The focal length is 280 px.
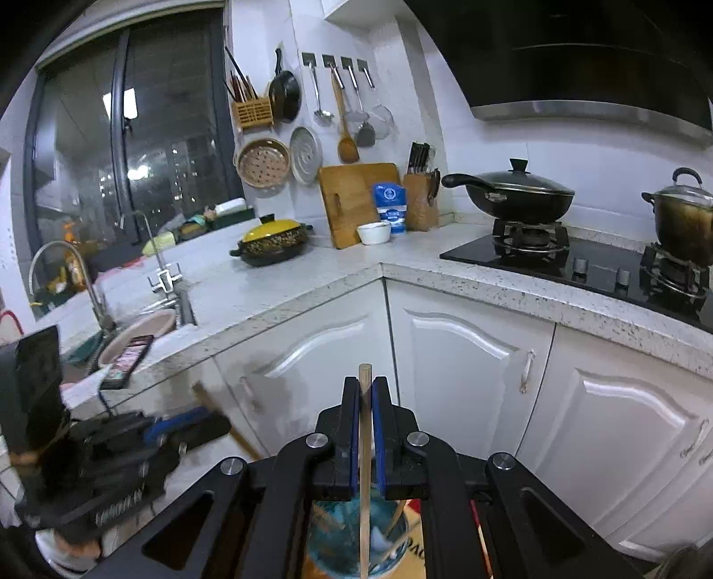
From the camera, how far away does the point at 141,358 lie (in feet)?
1.321

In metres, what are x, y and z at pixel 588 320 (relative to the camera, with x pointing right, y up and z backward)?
(0.364, -0.007, -0.323)

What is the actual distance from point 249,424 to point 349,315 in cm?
36.9

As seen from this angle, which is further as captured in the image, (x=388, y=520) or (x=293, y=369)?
(x=293, y=369)

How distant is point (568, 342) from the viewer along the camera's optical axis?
1.265ft

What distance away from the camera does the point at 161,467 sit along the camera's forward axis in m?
0.100

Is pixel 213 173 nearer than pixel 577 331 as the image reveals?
No

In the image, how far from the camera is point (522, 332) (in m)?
0.462

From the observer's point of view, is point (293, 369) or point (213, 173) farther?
point (213, 173)

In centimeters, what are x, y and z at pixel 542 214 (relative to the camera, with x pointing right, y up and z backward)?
(44.1, 24.5, -52.2)

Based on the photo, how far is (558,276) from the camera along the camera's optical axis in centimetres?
41.9

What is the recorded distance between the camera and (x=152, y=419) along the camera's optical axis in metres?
0.140

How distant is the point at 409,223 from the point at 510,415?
2.370 ft

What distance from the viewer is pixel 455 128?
2.843ft

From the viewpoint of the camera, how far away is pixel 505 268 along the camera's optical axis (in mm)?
504

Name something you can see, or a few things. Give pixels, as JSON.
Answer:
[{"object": "paler chopstick", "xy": [366, 463]}]

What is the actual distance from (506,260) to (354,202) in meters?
0.550

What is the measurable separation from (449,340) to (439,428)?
363 mm
